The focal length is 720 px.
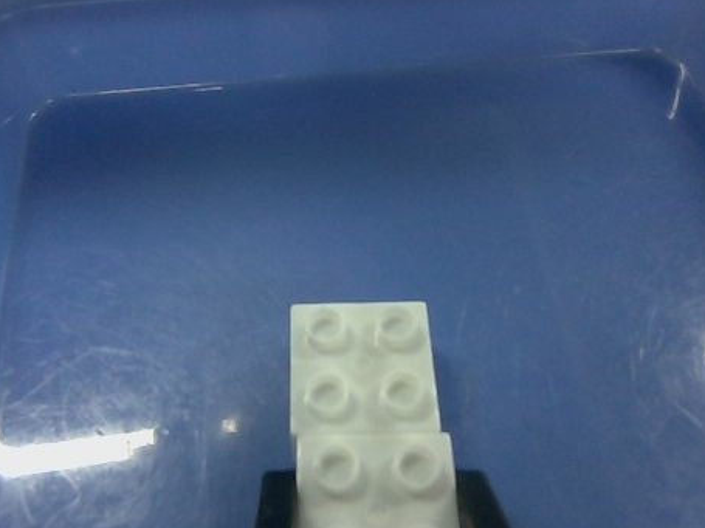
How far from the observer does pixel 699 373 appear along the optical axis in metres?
0.185

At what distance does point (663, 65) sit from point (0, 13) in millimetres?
213

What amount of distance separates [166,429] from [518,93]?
0.502 ft

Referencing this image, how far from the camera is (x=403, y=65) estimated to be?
0.243 m

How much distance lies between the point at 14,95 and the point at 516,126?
158 millimetres

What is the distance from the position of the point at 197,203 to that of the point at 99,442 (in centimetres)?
7.4

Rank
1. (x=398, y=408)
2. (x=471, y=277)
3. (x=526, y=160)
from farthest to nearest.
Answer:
1. (x=526, y=160)
2. (x=471, y=277)
3. (x=398, y=408)

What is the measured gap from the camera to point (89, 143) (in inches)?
8.72

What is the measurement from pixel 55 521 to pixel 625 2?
0.227 metres

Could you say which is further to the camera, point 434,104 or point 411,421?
point 434,104

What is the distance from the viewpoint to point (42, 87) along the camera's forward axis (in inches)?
8.86

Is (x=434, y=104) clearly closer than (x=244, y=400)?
No

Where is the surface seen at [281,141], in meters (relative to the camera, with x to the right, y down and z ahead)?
(-0.022, -0.038, 0.224)

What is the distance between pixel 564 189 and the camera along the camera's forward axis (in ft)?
0.710

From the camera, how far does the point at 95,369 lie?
0.180 m

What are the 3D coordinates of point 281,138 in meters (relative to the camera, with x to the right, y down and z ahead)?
(-0.022, -0.039, 0.225)

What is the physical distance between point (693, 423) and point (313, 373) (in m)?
0.093

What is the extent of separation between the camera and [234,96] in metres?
0.234

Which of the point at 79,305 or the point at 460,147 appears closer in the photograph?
the point at 79,305

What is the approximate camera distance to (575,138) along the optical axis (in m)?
0.228

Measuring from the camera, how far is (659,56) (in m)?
0.248

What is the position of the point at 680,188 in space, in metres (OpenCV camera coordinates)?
(0.097, -0.023, 0.218)

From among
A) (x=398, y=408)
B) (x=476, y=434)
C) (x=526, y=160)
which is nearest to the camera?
(x=398, y=408)
